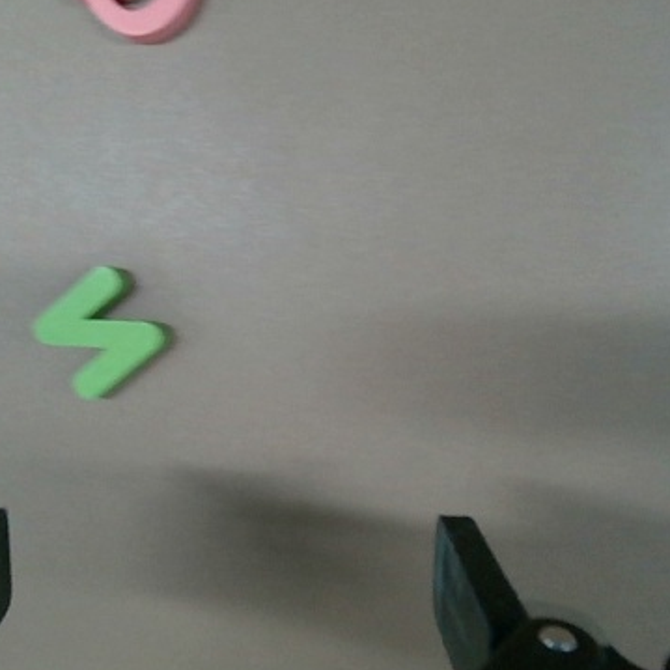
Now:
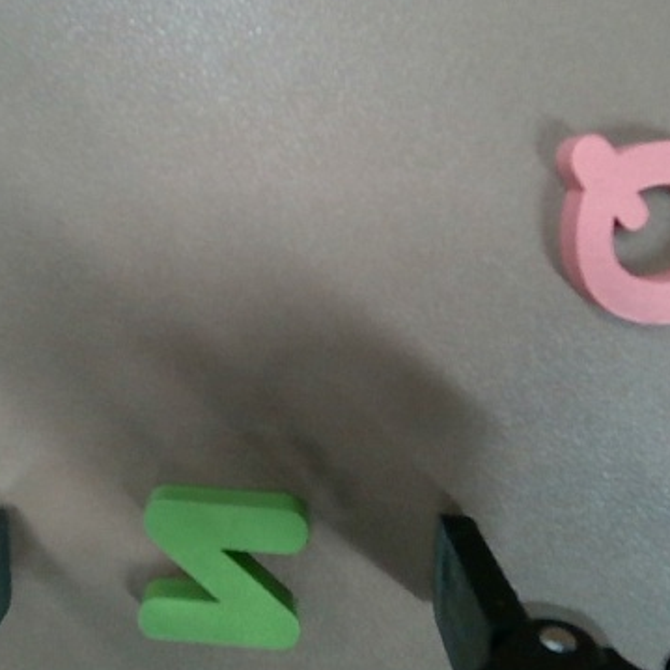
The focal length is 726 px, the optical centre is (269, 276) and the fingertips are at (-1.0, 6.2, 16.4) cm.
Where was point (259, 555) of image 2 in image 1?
[107, 307]
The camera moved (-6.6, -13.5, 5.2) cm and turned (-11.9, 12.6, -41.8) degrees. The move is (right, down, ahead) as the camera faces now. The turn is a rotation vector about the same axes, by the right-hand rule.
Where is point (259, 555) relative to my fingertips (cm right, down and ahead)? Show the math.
In image 1: (107, 307)
Lens distortion: small
Corrected for the turn = (107, 307) rotated by (11.9, -12.6, 41.8) degrees = (14, -25)
Disparity in y = -25 − 555 = -580 px
Pixels from centre = -25 − 276 = -301 px
Depth = (focal length × move down − pixels from centre × move ahead) ÷ disparity = (726 × (-13.5) − (-301) × 5.2) ÷ (-580) = (-9801 − (-1565.2)) ÷ (-580) = -8235.8 ÷ (-580) = 14.2 cm
Right of the camera = (x − centre x) × depth ÷ focal length = (259 − 269) × 14.2 ÷ 726 = -0.2 cm
Down from the camera = (y − centre y) × depth ÷ focal length = (555 − 276) × 14.2 ÷ 726 = 5.5 cm
From the fingertips = (right, down, depth) − fingertips = (-0.2, 5.5, 14.2) − (-1.0, 6.2, 16.4) = (0.8, -0.7, -2.2) cm
Between the fingers? yes
